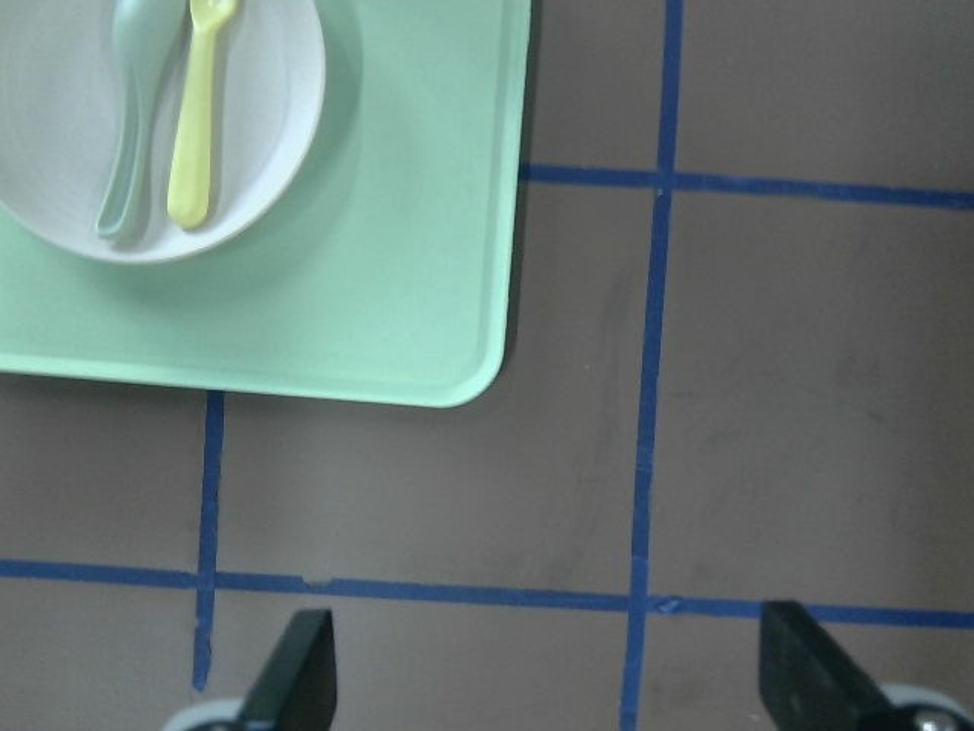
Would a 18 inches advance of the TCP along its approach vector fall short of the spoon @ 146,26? No
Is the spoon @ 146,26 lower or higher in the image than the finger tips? Higher
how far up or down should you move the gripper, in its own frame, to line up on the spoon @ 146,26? Up: 8.5 inches
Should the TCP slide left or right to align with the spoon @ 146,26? Left
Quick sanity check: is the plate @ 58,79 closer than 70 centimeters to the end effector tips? Yes
